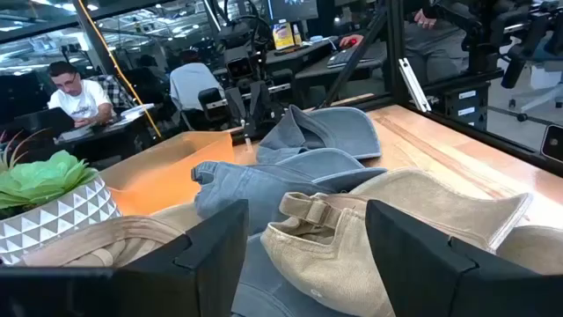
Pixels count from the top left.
Q: Tap the tan hat near (530, 247) on its side farthest from the plant near (36, 181). Does it scoot right or left as the camera sees it?
A: left
Q: In the camera view, which side of the tan hat near (530, 247), right or left, faces away from the gripper?
A: right
